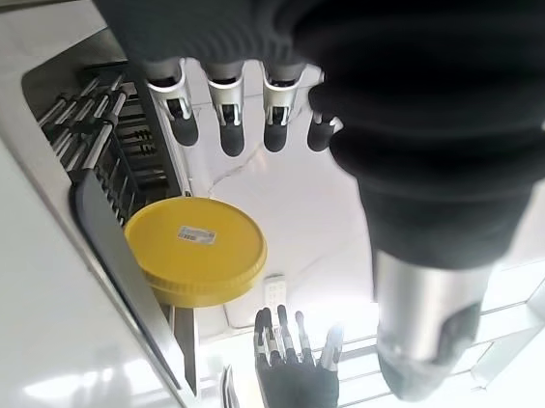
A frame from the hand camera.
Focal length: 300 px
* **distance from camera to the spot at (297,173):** 75.3 centimetres
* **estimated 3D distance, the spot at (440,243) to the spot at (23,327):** 13.6 centimetres
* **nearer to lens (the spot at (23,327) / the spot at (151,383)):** the spot at (23,327)
